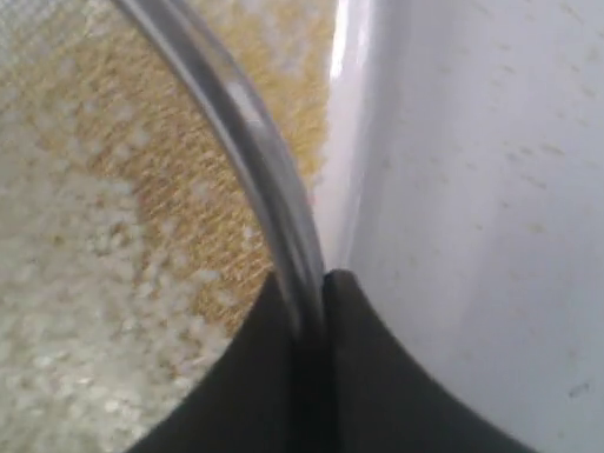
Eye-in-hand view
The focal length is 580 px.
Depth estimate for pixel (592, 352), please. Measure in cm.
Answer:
20.3cm
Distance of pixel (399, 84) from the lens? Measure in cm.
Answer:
19.9cm
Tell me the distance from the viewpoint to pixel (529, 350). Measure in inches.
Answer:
8.1in
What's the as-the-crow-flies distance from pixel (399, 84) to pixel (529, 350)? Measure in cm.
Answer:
10.3cm
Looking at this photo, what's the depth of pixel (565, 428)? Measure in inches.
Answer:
8.2in
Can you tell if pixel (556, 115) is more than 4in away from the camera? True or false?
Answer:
true
